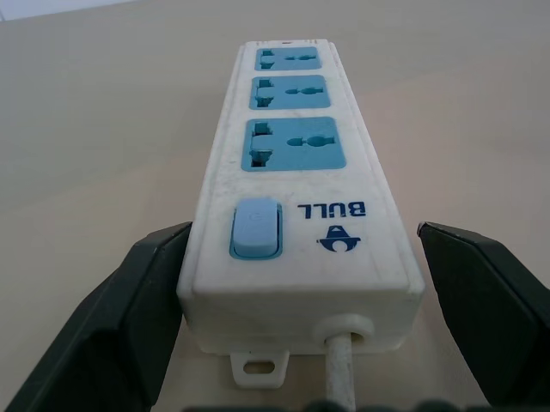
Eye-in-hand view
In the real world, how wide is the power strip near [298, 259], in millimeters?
57 mm
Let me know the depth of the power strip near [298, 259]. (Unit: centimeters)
7.7 cm
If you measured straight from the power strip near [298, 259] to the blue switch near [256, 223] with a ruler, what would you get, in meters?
0.013 m
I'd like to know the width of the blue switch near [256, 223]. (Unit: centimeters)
1.1 cm
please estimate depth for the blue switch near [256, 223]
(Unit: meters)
0.082 m
